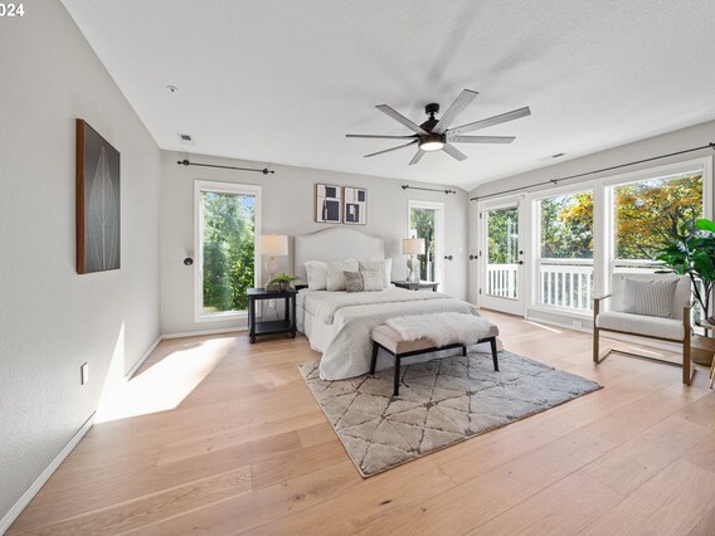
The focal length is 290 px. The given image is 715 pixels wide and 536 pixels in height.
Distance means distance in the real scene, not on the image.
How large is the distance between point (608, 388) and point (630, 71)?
259cm

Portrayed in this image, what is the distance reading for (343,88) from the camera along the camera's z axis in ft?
8.32

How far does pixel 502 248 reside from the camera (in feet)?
18.5

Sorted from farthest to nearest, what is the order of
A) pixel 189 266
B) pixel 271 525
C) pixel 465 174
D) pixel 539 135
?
pixel 465 174
pixel 189 266
pixel 539 135
pixel 271 525

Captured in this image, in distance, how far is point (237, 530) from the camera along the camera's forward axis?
1.24 metres

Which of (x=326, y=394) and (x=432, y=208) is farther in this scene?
(x=432, y=208)

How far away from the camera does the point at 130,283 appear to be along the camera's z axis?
287cm

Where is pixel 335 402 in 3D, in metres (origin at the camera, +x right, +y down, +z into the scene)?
(-0.16, 1.03, 2.26)

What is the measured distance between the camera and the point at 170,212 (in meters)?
4.11

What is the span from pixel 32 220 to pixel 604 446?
3.32 m

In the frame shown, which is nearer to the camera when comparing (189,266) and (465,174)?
(189,266)

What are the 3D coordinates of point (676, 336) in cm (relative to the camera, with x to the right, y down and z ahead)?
(288, 62, 250)

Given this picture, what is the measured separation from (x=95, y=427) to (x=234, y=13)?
278 centimetres

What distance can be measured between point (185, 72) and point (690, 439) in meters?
4.33

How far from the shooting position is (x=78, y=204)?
1879mm

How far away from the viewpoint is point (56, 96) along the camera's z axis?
1691mm

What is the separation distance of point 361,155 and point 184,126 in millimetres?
2162

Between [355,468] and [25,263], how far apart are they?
189 cm

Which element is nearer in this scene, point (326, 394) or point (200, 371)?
point (326, 394)

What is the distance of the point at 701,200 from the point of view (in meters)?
3.16

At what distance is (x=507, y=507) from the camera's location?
1304 millimetres

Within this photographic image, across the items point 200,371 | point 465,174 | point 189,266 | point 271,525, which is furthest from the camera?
point 465,174

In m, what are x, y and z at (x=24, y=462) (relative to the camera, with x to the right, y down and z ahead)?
(-1.50, 0.88, 1.41)
